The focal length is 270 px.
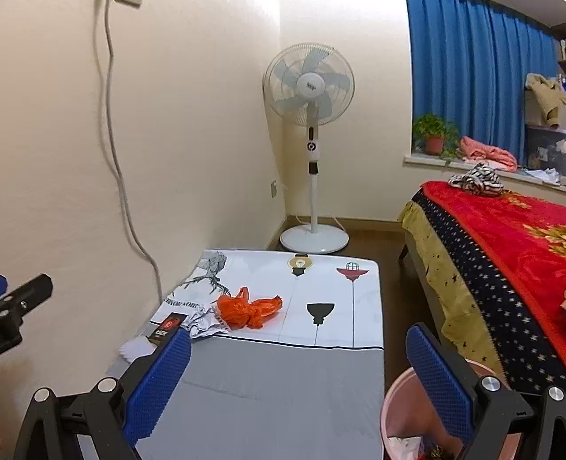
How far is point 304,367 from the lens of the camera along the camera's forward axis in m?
0.40

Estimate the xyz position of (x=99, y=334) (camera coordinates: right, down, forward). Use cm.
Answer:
(-33.2, 17.6, 37.7)

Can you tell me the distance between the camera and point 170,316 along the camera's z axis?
0.50m

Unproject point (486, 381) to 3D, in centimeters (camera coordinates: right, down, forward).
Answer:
(6.6, 4.7, 5.8)

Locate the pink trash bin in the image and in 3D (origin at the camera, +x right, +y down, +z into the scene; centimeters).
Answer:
(404,411), at (22.3, 33.3, 38.3)

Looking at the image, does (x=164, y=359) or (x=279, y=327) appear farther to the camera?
(x=279, y=327)

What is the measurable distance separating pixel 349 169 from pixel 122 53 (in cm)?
141.7

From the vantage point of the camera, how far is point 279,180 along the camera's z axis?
1.60 metres

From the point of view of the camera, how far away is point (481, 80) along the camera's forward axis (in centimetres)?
158.0

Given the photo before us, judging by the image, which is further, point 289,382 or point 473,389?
point 289,382

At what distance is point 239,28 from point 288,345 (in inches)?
43.05

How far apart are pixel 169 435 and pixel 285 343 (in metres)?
0.26

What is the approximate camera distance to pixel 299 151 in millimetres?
1617

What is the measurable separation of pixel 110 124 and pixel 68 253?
0.769ft

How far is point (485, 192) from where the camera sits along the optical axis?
813 mm

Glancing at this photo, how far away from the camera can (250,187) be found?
112.9cm

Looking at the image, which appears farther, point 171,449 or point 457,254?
point 457,254

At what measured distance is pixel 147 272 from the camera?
525 millimetres
